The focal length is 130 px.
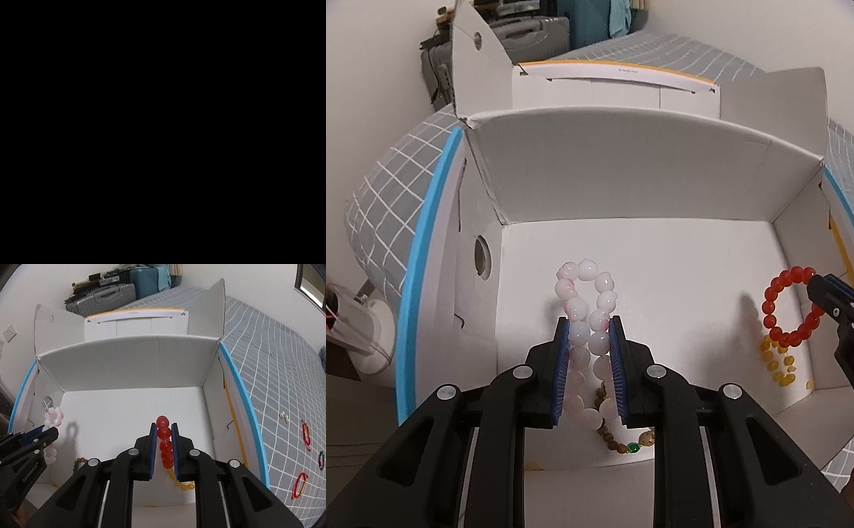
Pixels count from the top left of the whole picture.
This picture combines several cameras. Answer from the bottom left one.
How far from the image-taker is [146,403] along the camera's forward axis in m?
0.241

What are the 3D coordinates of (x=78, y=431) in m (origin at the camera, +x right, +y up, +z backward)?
(-0.161, -0.069, -0.204)

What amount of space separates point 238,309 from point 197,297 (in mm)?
302

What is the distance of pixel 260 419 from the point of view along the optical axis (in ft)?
0.735

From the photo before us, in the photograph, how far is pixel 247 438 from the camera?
11.1cm

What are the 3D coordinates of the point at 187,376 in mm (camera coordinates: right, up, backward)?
(44, 35, -235)

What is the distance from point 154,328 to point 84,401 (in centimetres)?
28.1

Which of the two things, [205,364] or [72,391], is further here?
[72,391]

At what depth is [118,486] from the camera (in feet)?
0.153

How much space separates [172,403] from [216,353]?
120mm

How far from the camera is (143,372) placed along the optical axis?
22.0 cm

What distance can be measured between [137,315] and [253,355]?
420 mm

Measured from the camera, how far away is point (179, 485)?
0.165m

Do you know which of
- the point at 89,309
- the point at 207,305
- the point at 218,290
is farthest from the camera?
the point at 89,309

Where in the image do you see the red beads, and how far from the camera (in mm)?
[164,436], 114 mm

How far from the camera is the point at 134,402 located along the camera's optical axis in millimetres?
242

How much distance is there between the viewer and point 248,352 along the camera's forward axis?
381 mm

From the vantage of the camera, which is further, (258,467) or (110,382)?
(110,382)
